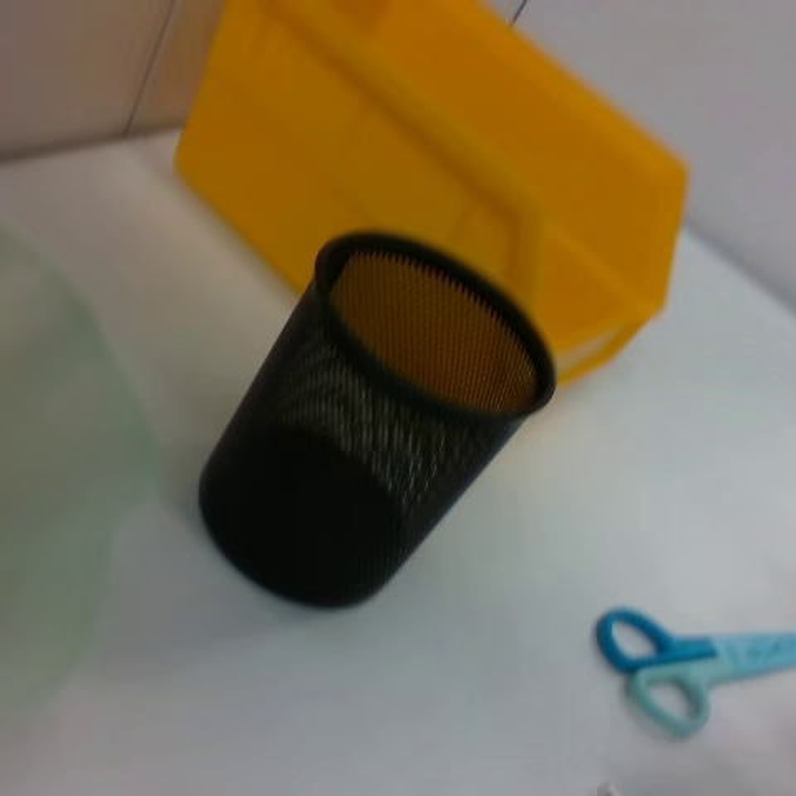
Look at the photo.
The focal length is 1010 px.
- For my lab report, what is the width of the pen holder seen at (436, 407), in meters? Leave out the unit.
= 0.078
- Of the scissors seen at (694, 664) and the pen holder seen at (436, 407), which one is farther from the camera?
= scissors
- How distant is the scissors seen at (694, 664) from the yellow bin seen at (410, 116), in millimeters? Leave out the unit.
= 245
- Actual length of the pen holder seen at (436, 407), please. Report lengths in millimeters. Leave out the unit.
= 127
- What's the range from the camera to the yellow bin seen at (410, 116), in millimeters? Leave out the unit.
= 399
